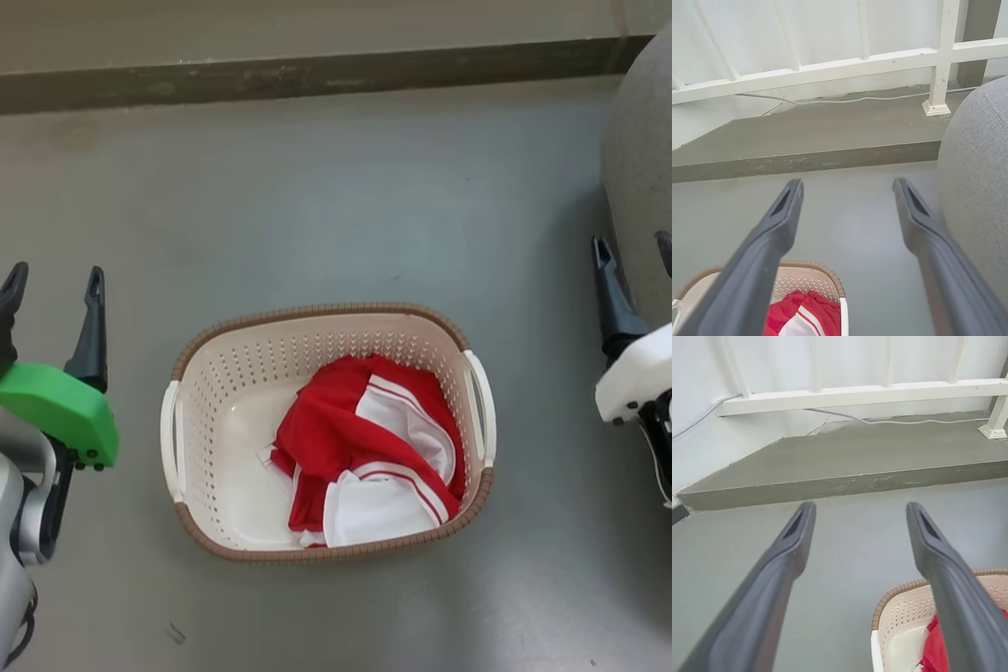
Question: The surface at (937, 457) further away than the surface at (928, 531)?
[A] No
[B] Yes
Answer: [B]

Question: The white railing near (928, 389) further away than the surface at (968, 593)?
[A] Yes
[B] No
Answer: [A]

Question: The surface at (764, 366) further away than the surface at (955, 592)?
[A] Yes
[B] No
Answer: [A]

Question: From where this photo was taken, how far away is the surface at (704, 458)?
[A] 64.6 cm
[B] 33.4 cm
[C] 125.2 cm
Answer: [A]

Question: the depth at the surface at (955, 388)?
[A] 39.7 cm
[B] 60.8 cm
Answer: [B]

